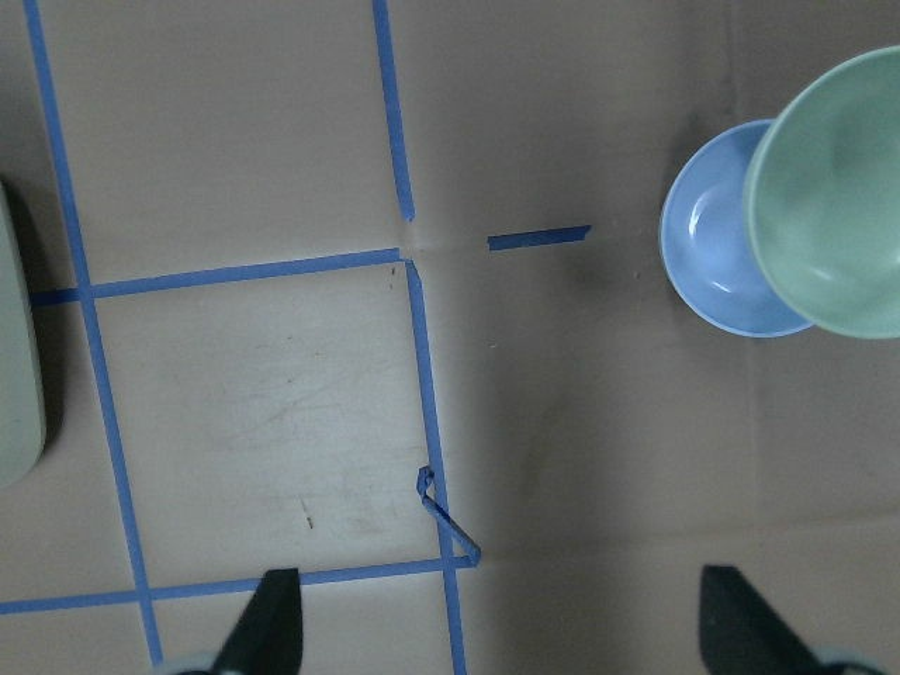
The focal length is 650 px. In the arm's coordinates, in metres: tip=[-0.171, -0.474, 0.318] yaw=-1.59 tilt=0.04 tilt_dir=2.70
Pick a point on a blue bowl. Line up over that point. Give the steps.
Blue bowl: at (713, 273)
Where the gripper would land: (477, 356)
Gap right in the image ≈ 0.166 m
Gap up in the image ≈ 0.060 m
Image right, in the arm's axes = (cos(yaw), sin(yaw)) = (cos(-1.59), sin(-1.59)) = (-0.019, -1.000)
Image up, in the arm's axes = (-sin(yaw), cos(yaw)) = (1.000, -0.019)
Move = gap right × image right + gap up × image up = 0.166 × (-0.019, -1.000) + 0.060 × (1.000, -0.019) = (0.057, -0.167) m
New position = tip + move = (-0.171, -0.474) + (0.057, -0.167) = (-0.114, -0.641) m
Distance to move = √(0.057² + (-0.167)²) = 0.176 m
Already lined up (within 0.02 m)? 0.176 ≥ 0.02, so no
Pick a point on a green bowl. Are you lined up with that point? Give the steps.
Green bowl: at (823, 175)
Where the gripper would land: (477, 356)
Gap right in the image ≈ 0.196 m
Gap up in the image ≈ 0.119 m
Image right, in the arm's axes = (cos(yaw), sin(yaw)) = (cos(-1.59), sin(-1.59)) = (-0.019, -1.000)
Image up, in the arm's axes = (-sin(yaw), cos(yaw)) = (1.000, -0.019)
Move = gap right × image right + gap up × image up = 0.196 × (-0.019, -1.000) + 0.119 × (1.000, -0.019) = (0.115, -0.198) m
New position = tip + move = (-0.171, -0.474) + (0.115, -0.198) = (-0.056, -0.672) m
Distance to move = √(0.115² + (-0.198)²) = 0.229 m
Lined up (within 0.02 m)? 0.229 ≥ 0.02, so no
